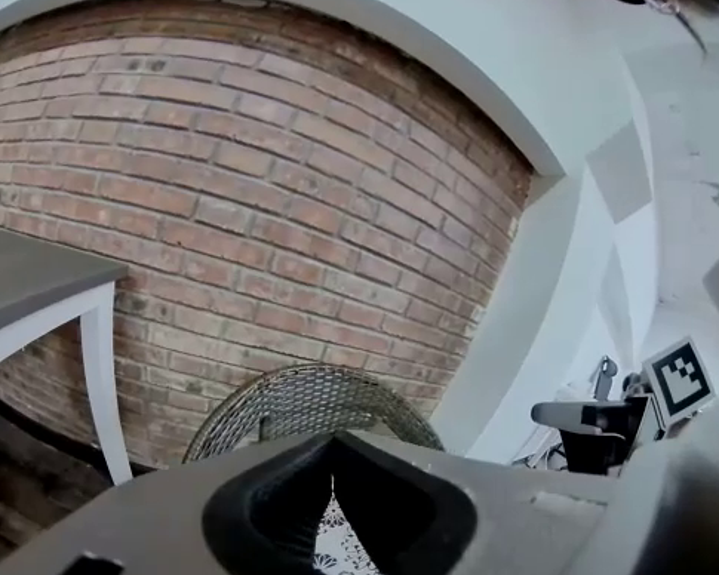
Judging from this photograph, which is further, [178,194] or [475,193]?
[475,193]

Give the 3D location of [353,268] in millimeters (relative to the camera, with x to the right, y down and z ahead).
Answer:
(-13, -44, 526)

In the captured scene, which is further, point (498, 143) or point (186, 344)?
point (498, 143)

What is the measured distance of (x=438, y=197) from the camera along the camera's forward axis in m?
0.567

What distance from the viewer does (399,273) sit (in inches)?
22.46

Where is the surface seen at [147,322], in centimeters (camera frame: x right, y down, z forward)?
(-47.5, 6.4, 37.5)

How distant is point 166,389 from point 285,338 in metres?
0.347

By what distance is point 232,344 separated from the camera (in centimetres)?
45.6

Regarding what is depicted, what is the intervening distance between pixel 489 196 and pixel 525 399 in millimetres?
644

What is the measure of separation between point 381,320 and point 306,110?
1.718 ft

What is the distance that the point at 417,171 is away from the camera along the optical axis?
1.745 feet

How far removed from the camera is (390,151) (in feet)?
1.640

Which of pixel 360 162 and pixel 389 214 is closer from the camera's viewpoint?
pixel 360 162

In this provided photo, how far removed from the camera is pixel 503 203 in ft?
2.141

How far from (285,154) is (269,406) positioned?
0.503m

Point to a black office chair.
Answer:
(586, 433)

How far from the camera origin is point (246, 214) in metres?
0.421

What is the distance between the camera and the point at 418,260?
582mm
